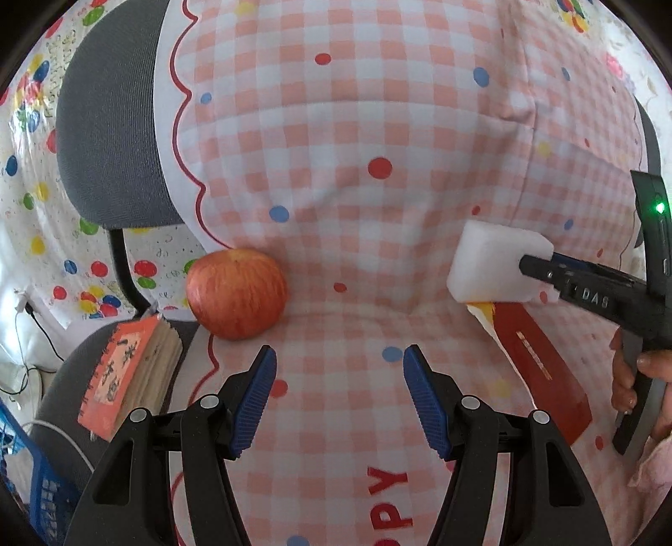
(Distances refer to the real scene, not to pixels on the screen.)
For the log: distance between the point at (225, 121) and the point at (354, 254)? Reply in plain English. Close to 5.4 inches.
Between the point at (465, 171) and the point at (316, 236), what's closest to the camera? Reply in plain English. The closer one is the point at (465, 171).
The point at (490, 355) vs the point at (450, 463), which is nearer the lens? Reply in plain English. Going with the point at (450, 463).
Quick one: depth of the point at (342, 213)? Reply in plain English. It's roughly 7.0 inches from the lens.
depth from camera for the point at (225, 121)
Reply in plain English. The depth is 5.2 inches.
